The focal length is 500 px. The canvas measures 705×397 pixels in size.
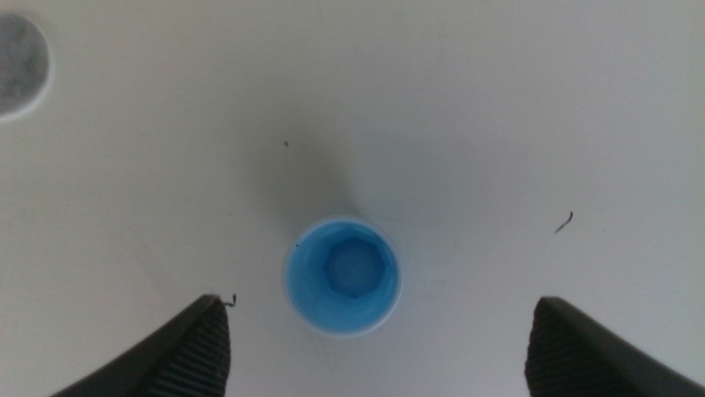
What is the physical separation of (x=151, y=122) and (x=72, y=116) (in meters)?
0.066

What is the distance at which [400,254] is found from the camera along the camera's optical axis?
35.6 centimetres

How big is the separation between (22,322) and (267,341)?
7.57 inches

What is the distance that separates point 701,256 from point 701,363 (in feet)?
0.234

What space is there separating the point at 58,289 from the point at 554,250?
36.7 centimetres

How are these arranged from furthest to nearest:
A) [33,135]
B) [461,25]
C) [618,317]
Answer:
[33,135]
[461,25]
[618,317]

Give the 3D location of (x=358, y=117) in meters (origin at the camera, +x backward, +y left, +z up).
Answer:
(-0.370, -0.010, 0.062)

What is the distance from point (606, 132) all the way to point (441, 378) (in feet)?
0.680

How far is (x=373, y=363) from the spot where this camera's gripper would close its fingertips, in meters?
0.247

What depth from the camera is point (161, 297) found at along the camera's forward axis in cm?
37.2

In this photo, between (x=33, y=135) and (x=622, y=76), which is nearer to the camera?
(x=622, y=76)

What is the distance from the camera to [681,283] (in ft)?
1.107

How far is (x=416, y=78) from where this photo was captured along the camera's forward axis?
0.368 meters

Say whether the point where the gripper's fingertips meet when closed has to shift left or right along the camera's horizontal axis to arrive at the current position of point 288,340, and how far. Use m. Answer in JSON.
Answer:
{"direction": "left", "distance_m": 0.049}

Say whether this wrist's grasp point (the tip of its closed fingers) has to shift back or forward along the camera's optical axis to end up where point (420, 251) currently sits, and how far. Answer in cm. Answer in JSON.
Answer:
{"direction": "forward", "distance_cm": 23.6}

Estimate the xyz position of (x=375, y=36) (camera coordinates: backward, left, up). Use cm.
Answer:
(-37.4, -2.2, 12.3)

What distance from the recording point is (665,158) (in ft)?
1.136

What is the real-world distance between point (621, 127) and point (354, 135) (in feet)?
0.618

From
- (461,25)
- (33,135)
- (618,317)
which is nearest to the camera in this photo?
(618,317)

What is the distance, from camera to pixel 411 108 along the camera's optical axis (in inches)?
14.43

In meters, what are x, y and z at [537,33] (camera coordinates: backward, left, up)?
(-0.363, -0.139, 0.121)

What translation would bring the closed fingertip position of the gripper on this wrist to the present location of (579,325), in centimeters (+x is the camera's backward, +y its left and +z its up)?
(2.0, -3.9, 0.7)

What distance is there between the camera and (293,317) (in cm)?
36.0

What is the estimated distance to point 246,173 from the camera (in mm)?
373

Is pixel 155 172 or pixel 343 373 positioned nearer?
pixel 343 373

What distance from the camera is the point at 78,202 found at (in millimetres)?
385

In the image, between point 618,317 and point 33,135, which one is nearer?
point 618,317
